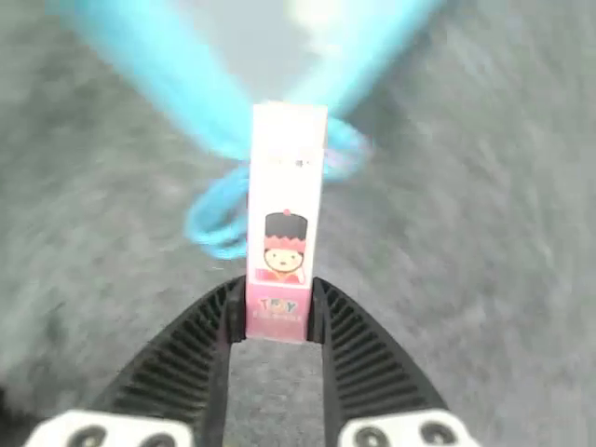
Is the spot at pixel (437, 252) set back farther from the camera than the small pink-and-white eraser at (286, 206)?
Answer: yep
